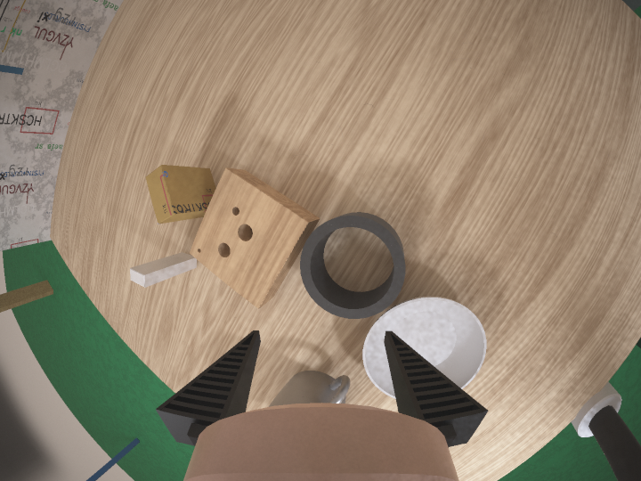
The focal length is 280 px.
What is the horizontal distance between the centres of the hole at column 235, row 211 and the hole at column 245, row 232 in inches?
1.0 in.
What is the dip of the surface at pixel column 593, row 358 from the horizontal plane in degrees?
0°.
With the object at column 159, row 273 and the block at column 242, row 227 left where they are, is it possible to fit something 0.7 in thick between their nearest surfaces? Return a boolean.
True
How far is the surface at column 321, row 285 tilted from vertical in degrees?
0°.
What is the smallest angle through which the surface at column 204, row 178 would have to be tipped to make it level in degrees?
90°.
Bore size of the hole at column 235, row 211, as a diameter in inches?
0.4 in.
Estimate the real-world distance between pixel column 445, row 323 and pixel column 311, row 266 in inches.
6.1 in.
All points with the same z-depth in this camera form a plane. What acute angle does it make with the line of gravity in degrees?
72°.
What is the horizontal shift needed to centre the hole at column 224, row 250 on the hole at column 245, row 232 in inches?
1.3 in.
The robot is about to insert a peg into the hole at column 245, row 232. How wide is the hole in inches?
0.7 in.
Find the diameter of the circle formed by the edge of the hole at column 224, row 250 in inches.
0.6 in.
